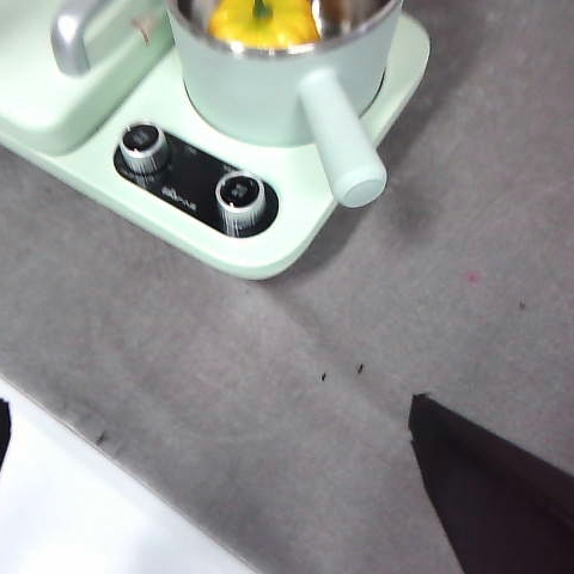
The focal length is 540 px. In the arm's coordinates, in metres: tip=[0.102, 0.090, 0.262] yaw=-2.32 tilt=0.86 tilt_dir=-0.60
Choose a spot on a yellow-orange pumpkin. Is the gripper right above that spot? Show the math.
Yellow-orange pumpkin: pixel (262, 22)
Spot straight below the gripper: (272, 511)
Gap right in the picture ≈ 0.014 m
Gap up in the picture ≈ 0.302 m
Picture right, in the arm's axes = (cos(yaw), sin(yaw)) = (cos(-2.32), sin(-2.32)) = (-0.681, -0.732)
Picture up, in the arm's axes = (-sin(yaw), cos(yaw)) = (0.732, -0.681)
Move = gap right × picture right + gap up × picture up = 0.014 × (-0.681, -0.732) + 0.302 × (0.732, -0.681) = (0.212, -0.216) m
New position = tip + move = (0.102, 0.090) + (0.212, -0.216) = (0.314, -0.126) m
Distance to move = √(0.212² + (-0.216)²) = 0.303 m
Lined up (within 0.02 m)? 0.303 ≥ 0.02, so no
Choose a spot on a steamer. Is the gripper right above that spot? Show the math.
Steamer: pixel (278, 84)
Spot straight below the gripper: (272, 511)
Gap right in the picture ≈ 0.021 m
Gap up in the picture ≈ 0.236 m
Picture right, in the arm's axes = (cos(yaw), sin(yaw)) = (cos(-2.32), sin(-2.32)) = (-0.681, -0.732)
Picture up, in the arm's axes = (-sin(yaw), cos(yaw)) = (0.732, -0.681)
Move = gap right × picture right + gap up × picture up = 0.021 × (-0.681, -0.732) + 0.236 × (0.732, -0.681) = (0.158, -0.176) m
New position = tip + move = (0.102, 0.090) + (0.158, -0.176) = (0.260, -0.086) m
Distance to move = √(0.158² + (-0.176)²) = 0.237 m
Lined up (within 0.02 m)? 0.237 ≥ 0.02, so no
